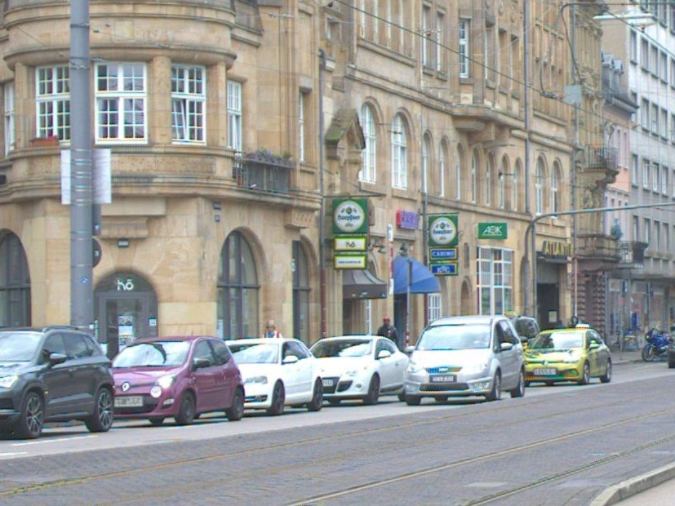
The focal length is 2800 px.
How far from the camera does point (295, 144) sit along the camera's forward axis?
6878cm

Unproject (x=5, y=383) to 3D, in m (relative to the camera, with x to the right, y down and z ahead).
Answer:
(-4.61, 1.81, 39.05)

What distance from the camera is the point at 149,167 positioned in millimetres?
61718

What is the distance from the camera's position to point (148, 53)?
61.7 metres

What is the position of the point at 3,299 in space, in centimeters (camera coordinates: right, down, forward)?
(-803, 110, 6769)

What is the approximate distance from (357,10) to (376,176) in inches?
180

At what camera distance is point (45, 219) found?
64264 mm

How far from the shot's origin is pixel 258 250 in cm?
6609

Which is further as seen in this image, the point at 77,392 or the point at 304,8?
the point at 304,8

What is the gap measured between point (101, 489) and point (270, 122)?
4328 centimetres

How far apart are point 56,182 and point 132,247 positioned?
2.26m

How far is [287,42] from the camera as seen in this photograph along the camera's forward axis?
68.8 meters

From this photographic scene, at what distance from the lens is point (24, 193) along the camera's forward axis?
65.7 m

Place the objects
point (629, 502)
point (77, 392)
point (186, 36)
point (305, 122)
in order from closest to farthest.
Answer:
1. point (629, 502)
2. point (77, 392)
3. point (186, 36)
4. point (305, 122)

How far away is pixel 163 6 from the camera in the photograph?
2431 inches

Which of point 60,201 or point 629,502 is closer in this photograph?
point 629,502

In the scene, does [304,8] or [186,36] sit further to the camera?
[304,8]

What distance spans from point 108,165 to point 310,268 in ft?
58.1

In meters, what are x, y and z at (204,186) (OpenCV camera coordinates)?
(-2.94, -1.46, 62.02)

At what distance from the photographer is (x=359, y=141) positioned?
246 ft

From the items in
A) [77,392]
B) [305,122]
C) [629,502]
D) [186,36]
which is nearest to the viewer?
[629,502]

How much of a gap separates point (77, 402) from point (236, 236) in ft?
76.5

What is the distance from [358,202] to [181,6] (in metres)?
13.9
